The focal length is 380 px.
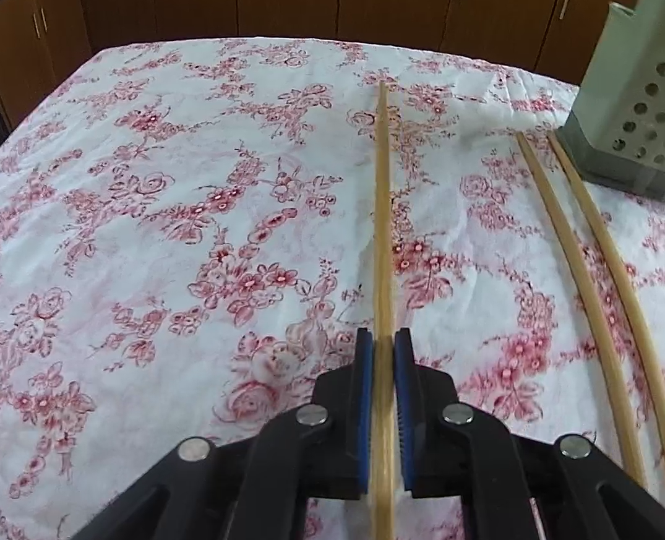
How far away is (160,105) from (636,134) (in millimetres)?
299

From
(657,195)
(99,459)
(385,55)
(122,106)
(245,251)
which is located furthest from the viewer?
(385,55)

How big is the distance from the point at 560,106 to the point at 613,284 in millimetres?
175

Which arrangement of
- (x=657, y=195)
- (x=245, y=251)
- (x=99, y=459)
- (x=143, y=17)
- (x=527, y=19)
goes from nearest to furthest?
(x=99, y=459) < (x=245, y=251) < (x=657, y=195) < (x=527, y=19) < (x=143, y=17)

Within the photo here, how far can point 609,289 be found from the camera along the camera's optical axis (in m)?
0.142

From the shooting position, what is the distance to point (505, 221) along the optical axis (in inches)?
6.50

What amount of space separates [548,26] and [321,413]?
143.5 cm

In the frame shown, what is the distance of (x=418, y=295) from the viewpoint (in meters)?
0.142

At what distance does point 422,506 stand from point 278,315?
0.081 metres

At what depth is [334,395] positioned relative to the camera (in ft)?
0.276

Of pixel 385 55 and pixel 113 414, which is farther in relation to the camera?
pixel 385 55

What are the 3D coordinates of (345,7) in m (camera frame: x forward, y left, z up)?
(1.063, -0.017, 0.879)

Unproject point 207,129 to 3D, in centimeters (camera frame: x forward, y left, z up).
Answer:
(20.2, 7.4, 8.0)

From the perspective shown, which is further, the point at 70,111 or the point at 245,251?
the point at 70,111

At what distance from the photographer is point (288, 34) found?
1.171 m

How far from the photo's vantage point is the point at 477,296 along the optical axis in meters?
0.141

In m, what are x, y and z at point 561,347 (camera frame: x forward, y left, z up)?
(0.127, -0.088, -0.032)

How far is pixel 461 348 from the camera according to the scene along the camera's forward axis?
5.06 inches

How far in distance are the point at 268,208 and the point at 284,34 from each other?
1.300 metres

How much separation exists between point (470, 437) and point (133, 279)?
5.36 inches

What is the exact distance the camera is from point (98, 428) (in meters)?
0.107

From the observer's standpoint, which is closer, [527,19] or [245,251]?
[245,251]

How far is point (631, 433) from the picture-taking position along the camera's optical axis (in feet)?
0.331
